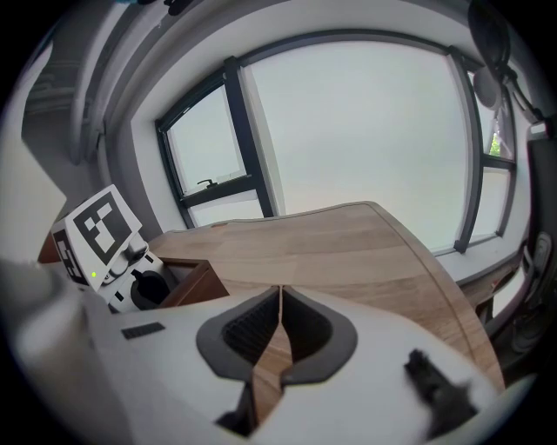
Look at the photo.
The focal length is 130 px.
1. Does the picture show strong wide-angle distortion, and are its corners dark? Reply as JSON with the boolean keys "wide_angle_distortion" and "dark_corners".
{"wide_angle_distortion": true, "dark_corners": true}
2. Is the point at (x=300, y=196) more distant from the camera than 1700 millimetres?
no
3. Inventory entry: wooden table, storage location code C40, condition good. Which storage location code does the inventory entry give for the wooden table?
The entry gives the storage location code C40.
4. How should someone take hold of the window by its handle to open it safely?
Grip the handle firmly and turn it gently without forcing it, keeping fingers clear of the frame.
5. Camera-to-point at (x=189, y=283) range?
107 millimetres
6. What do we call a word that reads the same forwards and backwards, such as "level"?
A word that reads the same in both directions is called a palindrome.
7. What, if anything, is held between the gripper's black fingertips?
Nothing, it's empty.
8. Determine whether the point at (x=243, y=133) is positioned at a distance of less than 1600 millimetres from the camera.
yes
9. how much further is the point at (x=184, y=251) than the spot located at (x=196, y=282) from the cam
312 millimetres
